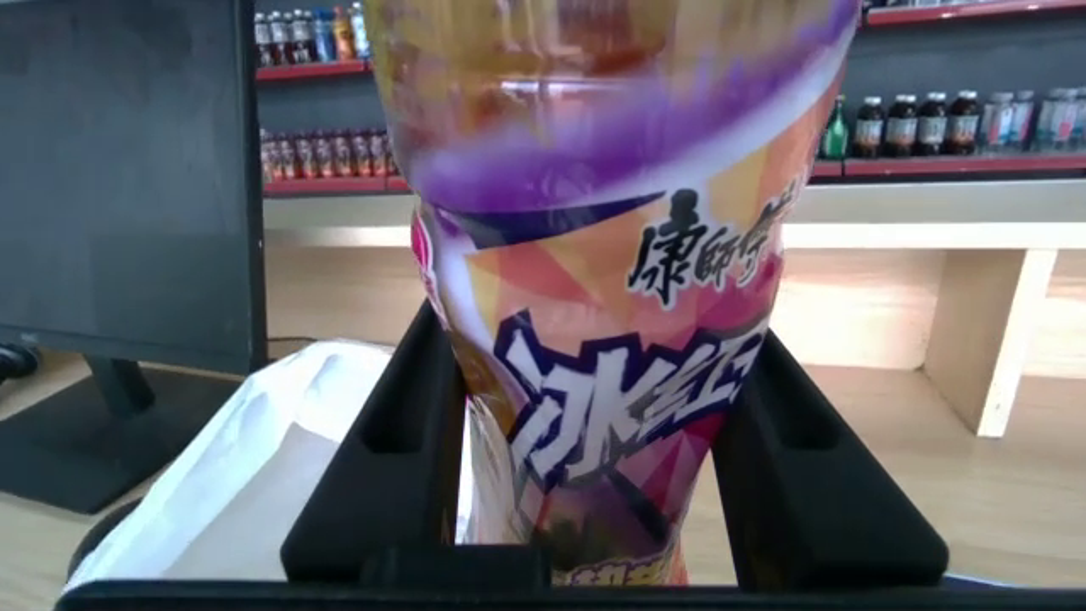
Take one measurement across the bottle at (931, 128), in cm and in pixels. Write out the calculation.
Real size ≈ 17.0 cm
Endpoints: (929, 154), (935, 92)
Size in pixels = √((935 − 929)² + (154 − 92)²) = 62 px
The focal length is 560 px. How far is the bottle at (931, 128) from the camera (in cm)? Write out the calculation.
Distance = focal length × real size ÷ size in pixels = 560 × 17.0 ÷ 62 = 153.5 cm
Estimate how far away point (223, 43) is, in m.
0.330
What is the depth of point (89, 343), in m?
0.412
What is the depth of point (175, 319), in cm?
37.7
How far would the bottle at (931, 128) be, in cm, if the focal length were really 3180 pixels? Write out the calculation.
Distance = focal length × real size ÷ size in pixels = 3180 × 17.0 ÷ 62 = 871.9 cm
